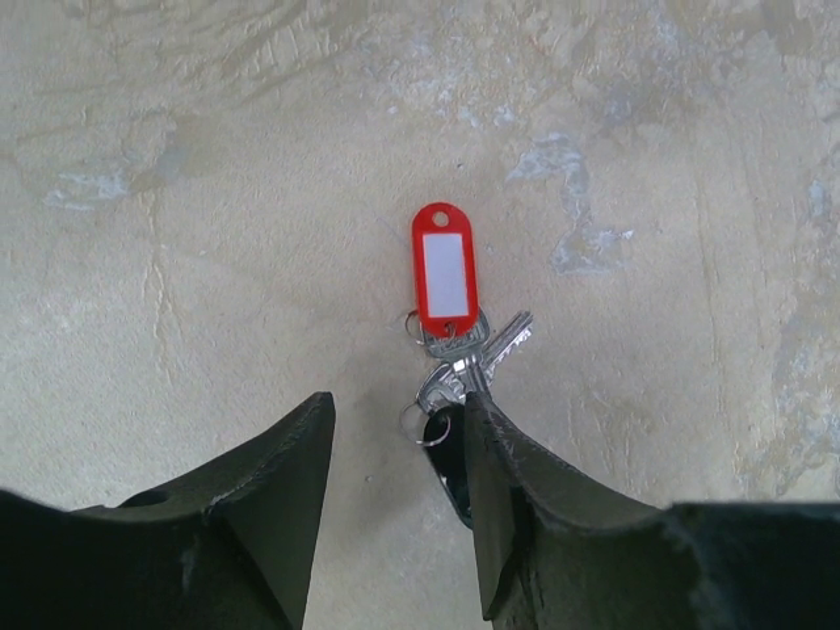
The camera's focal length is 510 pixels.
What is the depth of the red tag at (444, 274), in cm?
18.4
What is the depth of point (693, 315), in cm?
20.5
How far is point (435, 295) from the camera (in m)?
0.18
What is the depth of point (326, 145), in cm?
17.9
